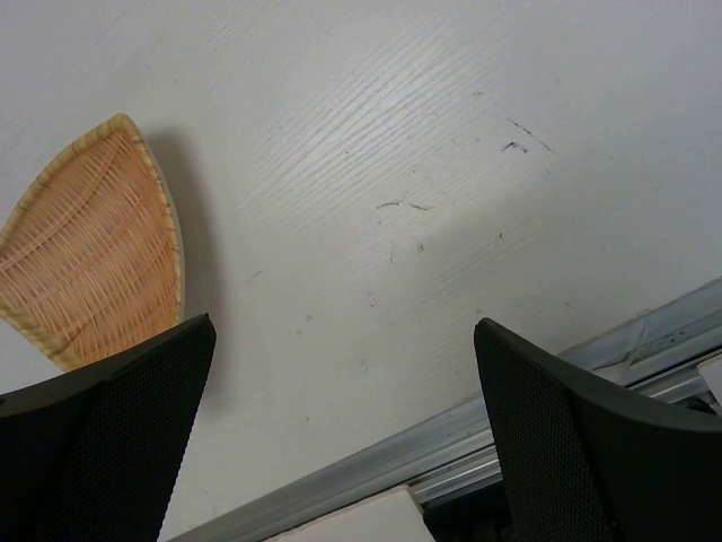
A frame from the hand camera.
(1) Give an estimate of the distance between the table at (x=337, y=137) and the spot at pixel (x=697, y=191). (in mm) Use a full sentence.
Solution: distance from the table at (x=337, y=137) to the spot at pixel (x=697, y=191) is roughly 211 mm
(2) the depth at the spot at pixel (x=508, y=119), in mm? Use a full sentence.
Solution: Seen from the camera, the spot at pixel (x=508, y=119) lies at a depth of 259 mm.
(3) Measure the spot at pixel (x=508, y=119) to the spot at pixel (x=546, y=402), straight line. (in mm) Use a full sentence.
Solution: The distance from the spot at pixel (x=508, y=119) to the spot at pixel (x=546, y=402) is 211 mm.
(4) For the spot at pixel (x=546, y=402) and the spot at pixel (x=697, y=191), whose distance to the camera is larger? Use a full sentence.
Solution: In this photo, of the spot at pixel (x=546, y=402) and the spot at pixel (x=697, y=191), the more distant one is the spot at pixel (x=697, y=191).
(5) Which is the closer of the two, the spot at pixel (x=461, y=157) or the spot at pixel (x=36, y=386)? Use a full sentence.
Solution: Between the spot at pixel (x=36, y=386) and the spot at pixel (x=461, y=157), the nearer to the camera turns out to be the spot at pixel (x=36, y=386).
(6) Is the separation between the table at (x=337, y=137) and the camera under 700 mm? Return a boolean.
Solution: True
(7) Determine whether the spot at pixel (x=628, y=140) is positioned farther from the camera than the spot at pixel (x=129, y=172). Return a boolean.
Solution: False
